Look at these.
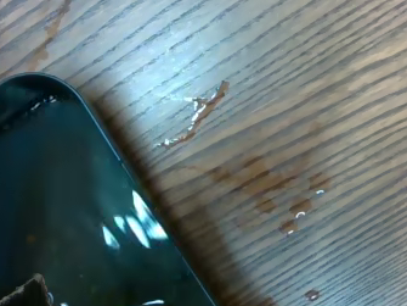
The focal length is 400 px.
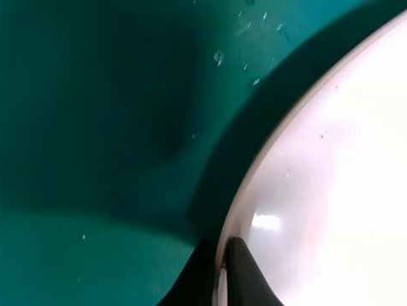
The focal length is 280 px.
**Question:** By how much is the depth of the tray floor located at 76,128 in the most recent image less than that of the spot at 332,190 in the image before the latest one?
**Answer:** 13.7cm

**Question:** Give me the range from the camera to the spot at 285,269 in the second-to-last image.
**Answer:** 22.4cm

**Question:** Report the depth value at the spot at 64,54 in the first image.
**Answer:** 21.5cm

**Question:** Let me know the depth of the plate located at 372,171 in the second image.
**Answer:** 9.8cm

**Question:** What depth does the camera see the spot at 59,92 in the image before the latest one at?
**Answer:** 20.1cm

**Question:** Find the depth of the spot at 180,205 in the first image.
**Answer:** 22.2cm

